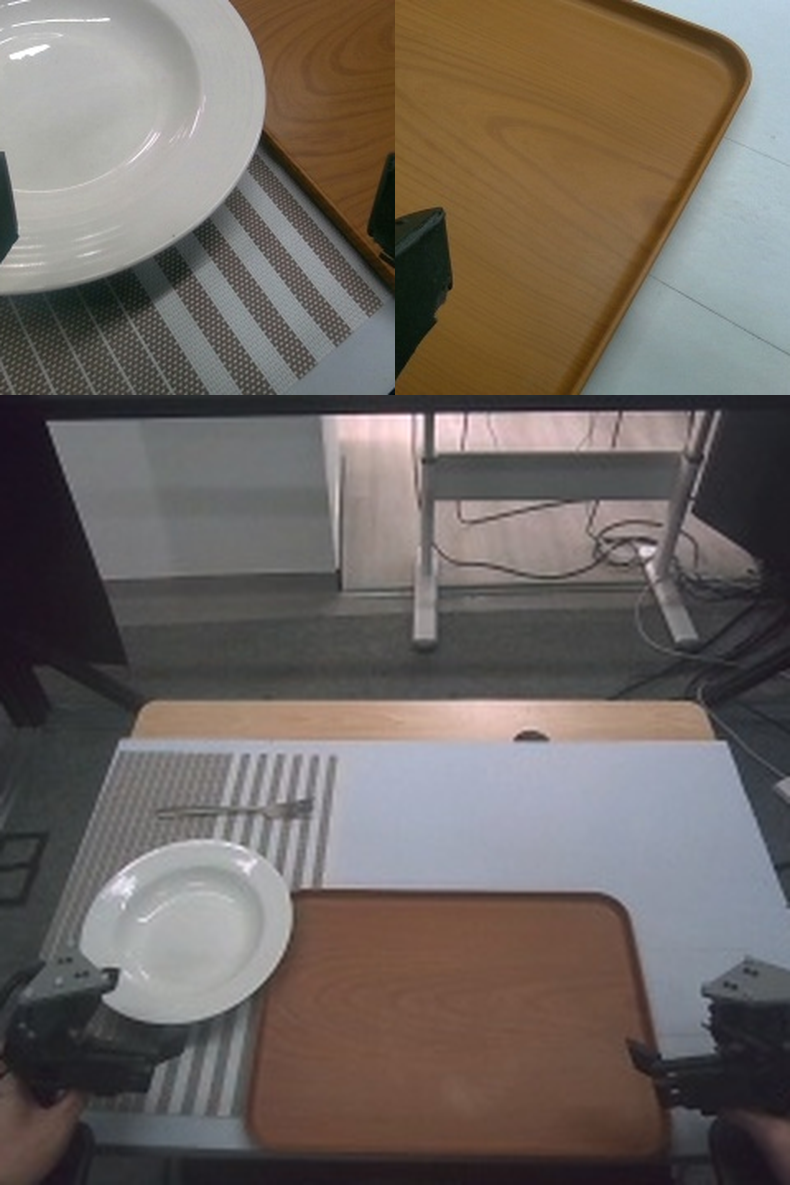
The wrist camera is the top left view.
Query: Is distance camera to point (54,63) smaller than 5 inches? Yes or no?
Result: no
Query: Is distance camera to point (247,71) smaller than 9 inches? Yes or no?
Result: yes
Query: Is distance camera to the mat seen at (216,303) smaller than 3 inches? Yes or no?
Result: no
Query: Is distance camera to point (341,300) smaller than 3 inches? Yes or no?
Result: no
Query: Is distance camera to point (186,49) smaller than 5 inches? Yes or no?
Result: no
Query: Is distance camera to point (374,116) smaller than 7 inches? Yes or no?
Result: no
